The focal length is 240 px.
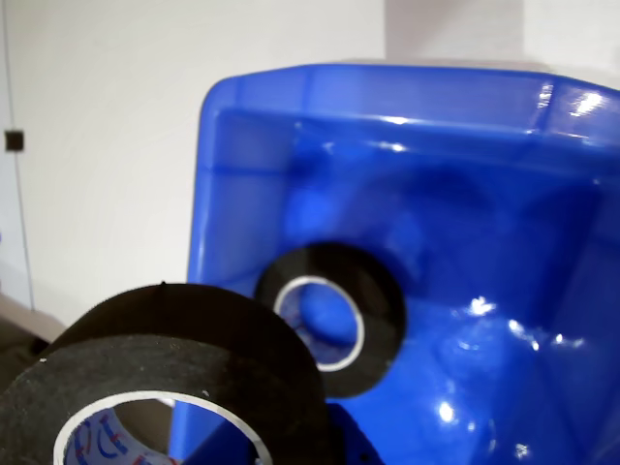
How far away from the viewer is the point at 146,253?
0.233 metres

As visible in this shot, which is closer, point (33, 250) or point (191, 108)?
point (191, 108)

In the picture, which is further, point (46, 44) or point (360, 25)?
point (46, 44)

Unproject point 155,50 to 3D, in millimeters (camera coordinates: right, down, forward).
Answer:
(-117, -144, 186)

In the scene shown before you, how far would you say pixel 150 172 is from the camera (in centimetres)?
21.1

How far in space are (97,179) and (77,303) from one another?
17.9 centimetres

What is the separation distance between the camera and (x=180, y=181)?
0.202 meters

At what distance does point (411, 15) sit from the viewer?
0.120 metres

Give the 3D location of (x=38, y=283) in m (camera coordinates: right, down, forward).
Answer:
(-0.368, 0.071, 0.324)

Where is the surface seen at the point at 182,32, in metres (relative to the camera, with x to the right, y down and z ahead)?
(-0.089, -0.147, 0.173)

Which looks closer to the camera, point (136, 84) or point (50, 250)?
point (136, 84)

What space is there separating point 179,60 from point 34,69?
21.7 centimetres

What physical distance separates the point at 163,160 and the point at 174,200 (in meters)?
0.035

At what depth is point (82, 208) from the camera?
261 millimetres

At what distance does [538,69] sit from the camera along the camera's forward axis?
0.105 m

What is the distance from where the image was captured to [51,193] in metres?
0.277

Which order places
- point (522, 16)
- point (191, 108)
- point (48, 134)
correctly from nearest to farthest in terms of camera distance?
point (522, 16), point (191, 108), point (48, 134)

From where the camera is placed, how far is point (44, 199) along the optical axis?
28.4cm

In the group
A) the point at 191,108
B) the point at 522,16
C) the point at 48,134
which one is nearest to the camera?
the point at 522,16

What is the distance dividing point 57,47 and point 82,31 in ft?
0.167

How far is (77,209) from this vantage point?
0.265 m

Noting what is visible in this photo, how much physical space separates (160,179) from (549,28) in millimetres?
263

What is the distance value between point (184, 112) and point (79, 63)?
0.143m
